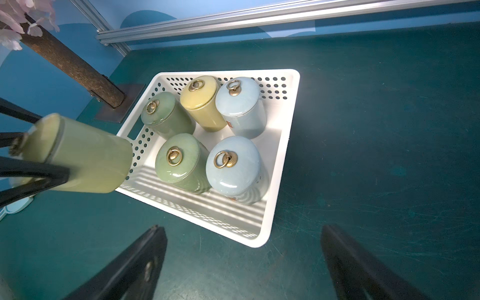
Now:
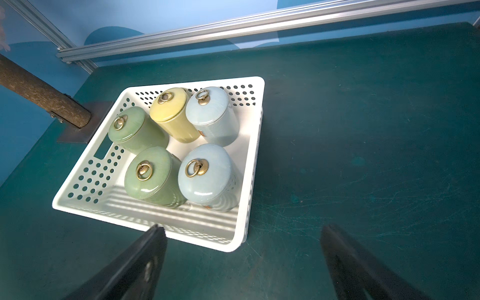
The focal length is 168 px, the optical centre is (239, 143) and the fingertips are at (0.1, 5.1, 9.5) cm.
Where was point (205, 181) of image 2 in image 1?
[233, 174]
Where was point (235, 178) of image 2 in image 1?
[261, 172]
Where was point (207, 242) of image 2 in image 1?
[232, 234]
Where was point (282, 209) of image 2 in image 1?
[307, 211]
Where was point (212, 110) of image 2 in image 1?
[242, 101]
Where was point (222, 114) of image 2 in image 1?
[252, 107]
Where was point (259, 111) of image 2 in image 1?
[292, 106]
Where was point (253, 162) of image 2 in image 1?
[283, 159]
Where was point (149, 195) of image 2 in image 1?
[178, 180]
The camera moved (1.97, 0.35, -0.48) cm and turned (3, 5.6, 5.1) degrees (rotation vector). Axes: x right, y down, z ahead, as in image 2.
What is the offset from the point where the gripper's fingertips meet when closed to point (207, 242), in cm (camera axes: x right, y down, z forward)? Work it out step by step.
Same point in image 1: (232, 234)
Lens distortion: small
Corrected for the turn = (232, 234) rotated by (-3, -5.6, -5.1) degrees = (224, 247)
Shift in x = 224 − 207 = 17 px
Pixels from centre = 224 − 239 = -15 px
Depth = (focal length × move right − pixels from centre × move ahead) / shift = (168 × 1.97 − (-15) × (-0.48)) / 17 = (330.96 − 7.2) / 17 = 323.76 / 17 = 19.0 cm
Right of the camera ≈ -3.7 cm
Down from the camera ≈ 10.4 cm
Offset = (right, down, depth) − fingertips = (-3.7, 10.4, 19.0) − (0.1, 5.1, 9.5) = (-3.8, 5.3, 9.5) cm
Would the fingertips close on that exact spot? no
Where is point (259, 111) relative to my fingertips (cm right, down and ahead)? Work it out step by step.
Same point in image 1: (292, 106)
Lens distortion: small
Corrected for the turn = (292, 106) rotated by (-3, -5.6, -5.1) degrees = (271, 112)
Shift in x = 271 − 259 = 12 px
Pixels from centre = 271 − 239 = 32 px
Depth = (focal length × move right − pixels from centre × move ahead) / shift = (168 × 1.97 − 32 × (-0.48)) / 12 = (330.96 − (-15.36)) / 12 = 346.32 / 12 = 28.9 cm
Right of the camera ≈ 3.4 cm
Down from the camera ≈ -5.1 cm
Offset = (right, down, depth) − fingertips = (3.4, -5.1, 28.9) − (0.1, 5.1, 9.5) = (3.3, -10.2, 19.4) cm
Would the fingertips close on that exact spot? no
